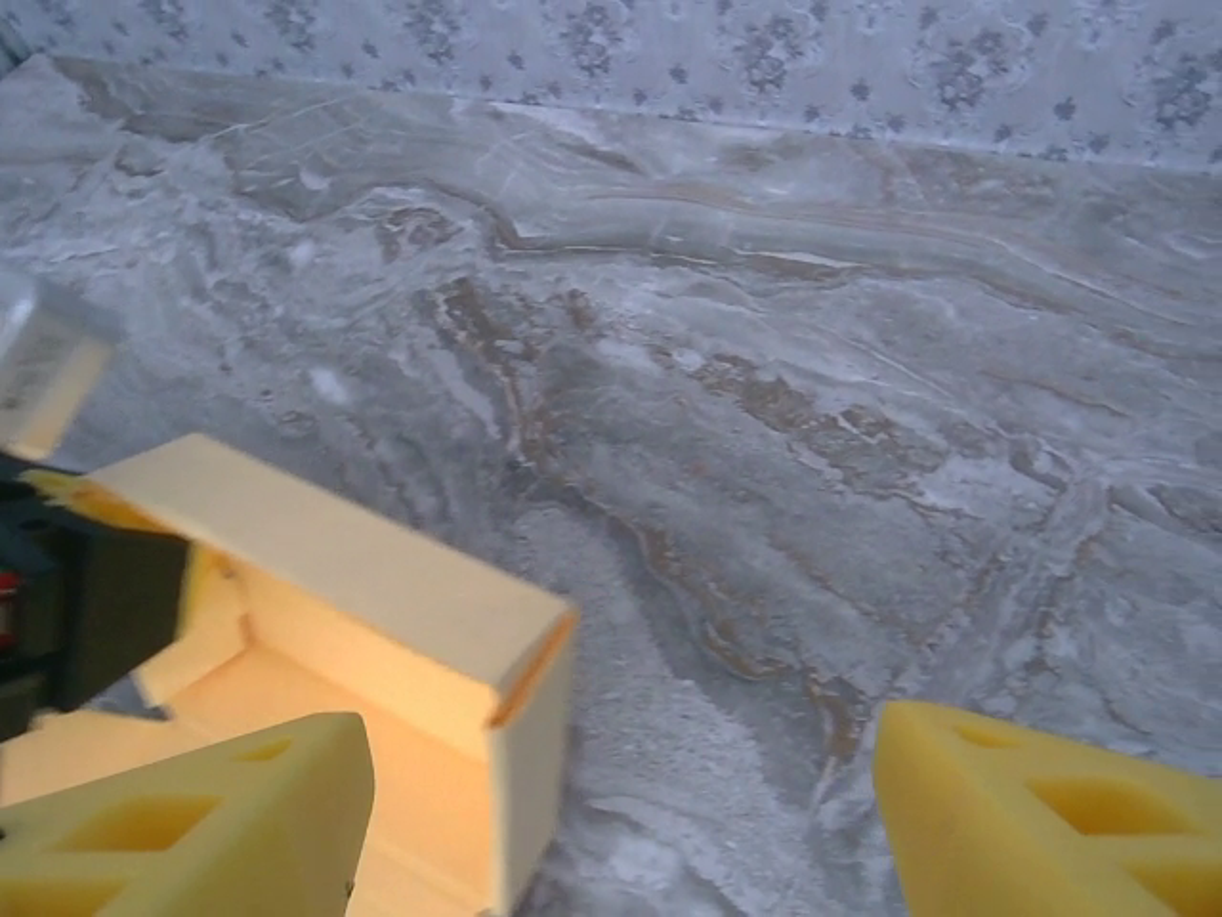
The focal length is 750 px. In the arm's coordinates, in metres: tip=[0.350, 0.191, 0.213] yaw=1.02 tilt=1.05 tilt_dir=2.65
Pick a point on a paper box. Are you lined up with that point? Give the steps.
Paper box: pixel (325, 606)
Going straight down, the gripper lands at: (681, 888)
Gap right in the image ≈ -0.083 m
Gap up in the image ≈ 0.055 m
Image right, in the arm's axes = (cos(yaw), sin(yaw)) = (cos(1.02), sin(1.02)) = (0.523, 0.852)
Image up, in the arm's axes = (-sin(yaw), cos(yaw)) = (-0.852, 0.523)
Move = gap right * image right + gap up * image up = -0.083 * (0.523, 0.852) + 0.055 * (-0.852, 0.523) = (-0.090, -0.042) m
Goal = tip + move = (0.350, 0.191) + (-0.090, -0.042) = (0.260, 0.149) m
Length of the move = sqrt((-0.090)^2 + (-0.042)^2) = 0.099 m
Lined up (within 0.02 m)? 0.099 >= 0.02, so no
